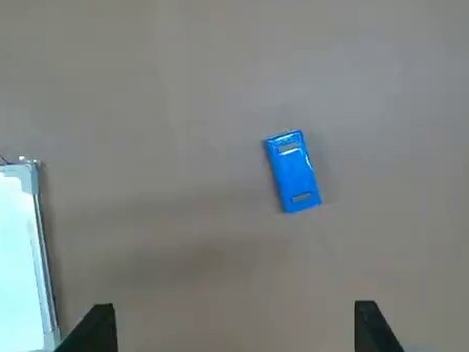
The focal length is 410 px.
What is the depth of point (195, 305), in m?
0.602
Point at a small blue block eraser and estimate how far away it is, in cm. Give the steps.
Location: (286, 149)
Opposite edges: (282, 134), (304, 209)
Apparent span = sqrt((304 - 282)^2 + (209 - 134)^2) = 78 px
Physical span ≈ 10.7 cm
Depth = focal length * physical span / apparent span = 410 * 10.7 / 78 = 56.2 cm
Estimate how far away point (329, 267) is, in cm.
60.0
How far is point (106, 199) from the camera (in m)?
0.594
